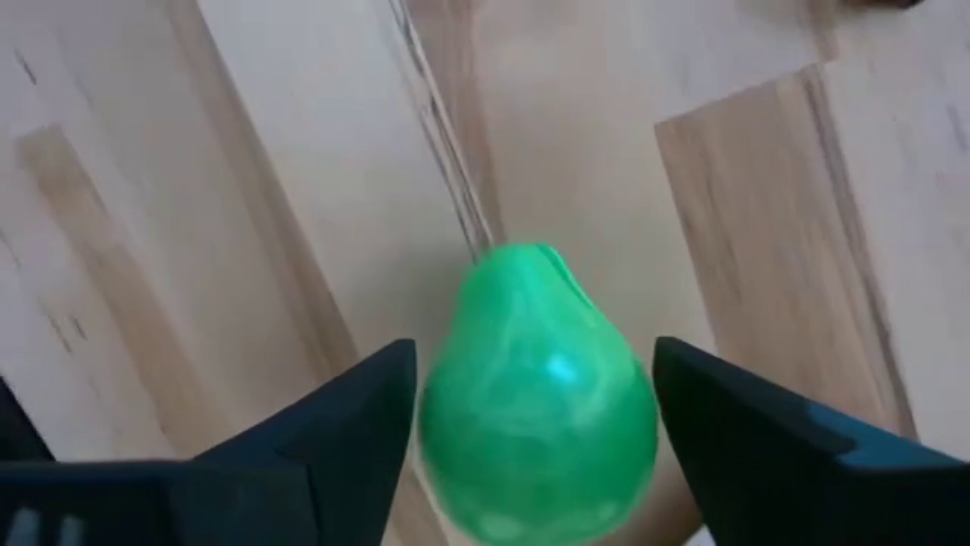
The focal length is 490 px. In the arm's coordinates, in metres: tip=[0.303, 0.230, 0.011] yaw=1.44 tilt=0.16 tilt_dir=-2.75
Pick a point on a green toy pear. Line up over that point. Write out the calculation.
Green toy pear: at (540, 402)
Going straight down, the gripper lands at: (537, 358)
Gap right in the picture ~ 0.001 m
Gap up in the picture ~ 0.001 m
Picture right, in the arm's axes = (cos(yaw), sin(yaw)) = (cos(1.44), sin(1.44)) = (0.130, 0.991)
Picture up, in the arm's axes = (-sin(yaw), cos(yaw)) = (-0.991, 0.130)
Move = gap right * picture right + gap up * picture up = 0.001 * (0.130, 0.991) + 0.001 * (-0.991, 0.130) = (-0.001, 0.001) m
New position = tip + move = (0.303, 0.230) + (-0.001, 0.001) = (0.302, 0.231) m
Length of the move = sqrt((-0.001)**2 + 0.001**2) = 0.001 m
Lined up already (within 0.02 m)? 0.001 < 0.02, so yes
